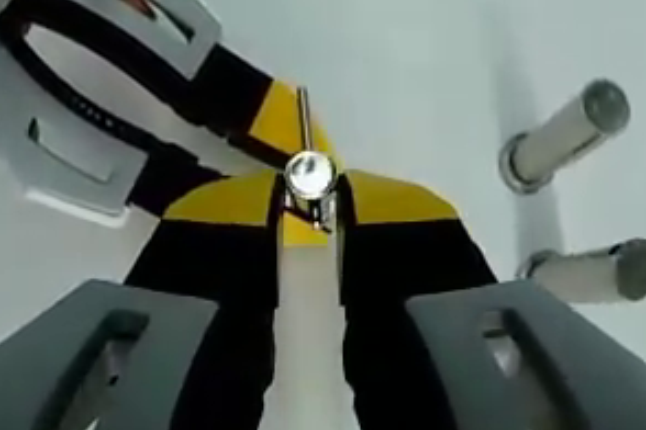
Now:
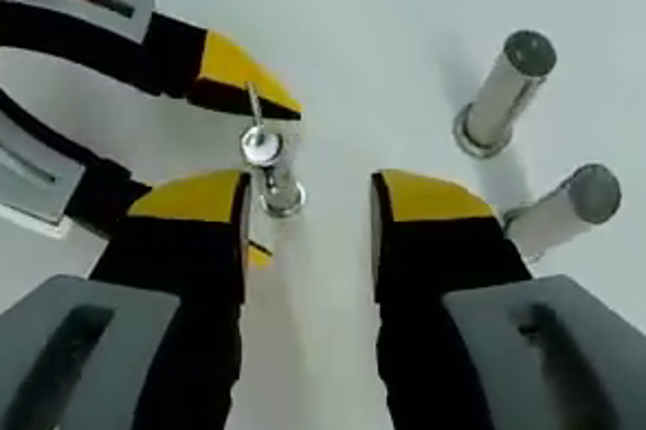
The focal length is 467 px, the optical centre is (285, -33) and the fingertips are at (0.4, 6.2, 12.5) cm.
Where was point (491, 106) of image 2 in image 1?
[546, 145]
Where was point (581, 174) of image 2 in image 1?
[630, 246]
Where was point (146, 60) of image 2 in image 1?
[196, 91]
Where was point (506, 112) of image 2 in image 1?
[561, 157]
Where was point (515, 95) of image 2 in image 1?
[577, 144]
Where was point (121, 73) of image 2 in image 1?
[174, 103]
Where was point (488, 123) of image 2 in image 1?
[537, 161]
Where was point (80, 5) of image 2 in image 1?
[132, 16]
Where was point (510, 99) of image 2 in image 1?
[571, 146]
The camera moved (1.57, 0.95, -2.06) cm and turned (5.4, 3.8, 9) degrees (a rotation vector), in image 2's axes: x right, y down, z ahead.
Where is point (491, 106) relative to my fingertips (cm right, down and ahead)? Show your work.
Same point in image 1: (546, 145)
Lens distortion: too large to triangulate
Depth by eye ~ 15.6 cm
Right of the camera ~ 7.6 cm
Down from the camera ~ 5.2 cm
From the fingertips = (right, down, depth) - fingertips = (7.6, 5.2, 15.6) - (0.4, 6.2, 12.5) = (7.2, -1.0, 3.1) cm
Would the fingertips close on that exact spot? no
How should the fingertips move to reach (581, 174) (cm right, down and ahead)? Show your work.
Same point in image 1: (630, 246)
Lens distortion: too large to triangulate
Depth by eye ~ 10.5 cm
Right of the camera ~ 8.5 cm
Down from the camera ~ 6.0 cm
From the fingertips = (right, down, depth) - fingertips = (8.5, 6.0, 10.5) - (0.4, 6.2, 12.5) = (8.1, -0.2, -2.0) cm
Would the fingertips close on that exact spot? no
